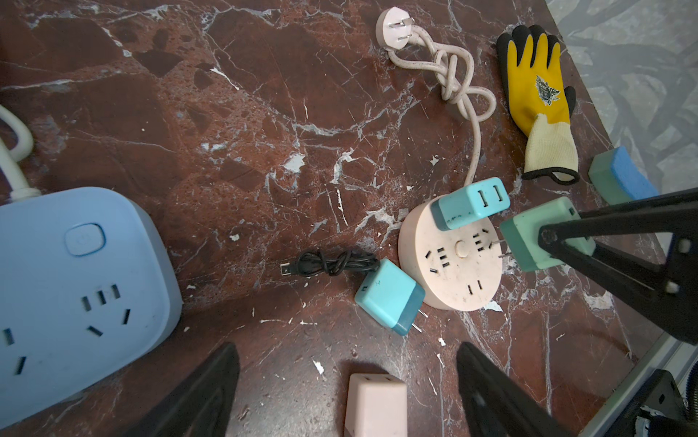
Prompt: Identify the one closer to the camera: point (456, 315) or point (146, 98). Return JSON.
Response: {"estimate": "point (146, 98)"}

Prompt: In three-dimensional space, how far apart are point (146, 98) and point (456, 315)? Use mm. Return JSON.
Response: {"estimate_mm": 321}

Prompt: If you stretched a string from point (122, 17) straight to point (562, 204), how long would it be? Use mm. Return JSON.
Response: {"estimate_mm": 363}

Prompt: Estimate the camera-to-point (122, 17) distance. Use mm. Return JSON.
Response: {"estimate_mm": 196}

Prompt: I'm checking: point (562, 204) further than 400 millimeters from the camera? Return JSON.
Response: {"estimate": false}

